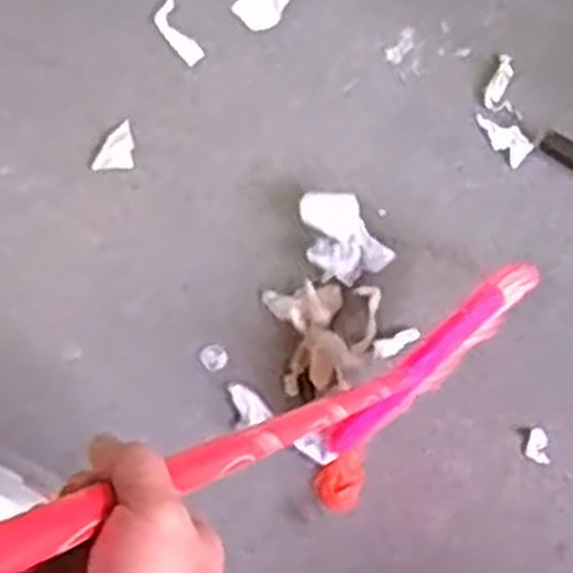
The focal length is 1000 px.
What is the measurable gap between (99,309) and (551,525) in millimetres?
693

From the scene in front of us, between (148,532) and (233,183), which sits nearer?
(148,532)

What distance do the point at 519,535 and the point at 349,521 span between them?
228 millimetres

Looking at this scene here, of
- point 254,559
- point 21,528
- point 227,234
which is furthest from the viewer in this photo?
point 227,234

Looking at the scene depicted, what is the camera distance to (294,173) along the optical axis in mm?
1478

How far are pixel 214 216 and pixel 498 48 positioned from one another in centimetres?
50.8

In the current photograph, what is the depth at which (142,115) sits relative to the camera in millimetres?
1511

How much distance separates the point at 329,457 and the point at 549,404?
31.5 centimetres

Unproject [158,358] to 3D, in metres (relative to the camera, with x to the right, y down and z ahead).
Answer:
(-0.180, 0.101, 1.415)

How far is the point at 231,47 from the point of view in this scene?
1.540m

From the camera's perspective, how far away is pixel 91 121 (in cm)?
150.7

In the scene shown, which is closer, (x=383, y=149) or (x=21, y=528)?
(x=21, y=528)

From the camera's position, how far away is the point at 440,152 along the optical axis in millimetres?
1474

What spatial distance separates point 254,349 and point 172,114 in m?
0.386

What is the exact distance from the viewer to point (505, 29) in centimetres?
153.8

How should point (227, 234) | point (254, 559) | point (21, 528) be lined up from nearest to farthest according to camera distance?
point (21, 528), point (254, 559), point (227, 234)

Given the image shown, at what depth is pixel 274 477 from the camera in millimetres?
1333

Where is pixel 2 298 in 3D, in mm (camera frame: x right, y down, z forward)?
(-416, 17, 1476)

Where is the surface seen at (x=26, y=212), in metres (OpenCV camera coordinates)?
(-0.383, -0.110, 1.484)

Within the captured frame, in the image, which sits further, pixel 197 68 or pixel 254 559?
pixel 197 68

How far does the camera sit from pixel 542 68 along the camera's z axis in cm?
150.5

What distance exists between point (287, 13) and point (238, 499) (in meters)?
0.741

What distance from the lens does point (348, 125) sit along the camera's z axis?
4.874 feet
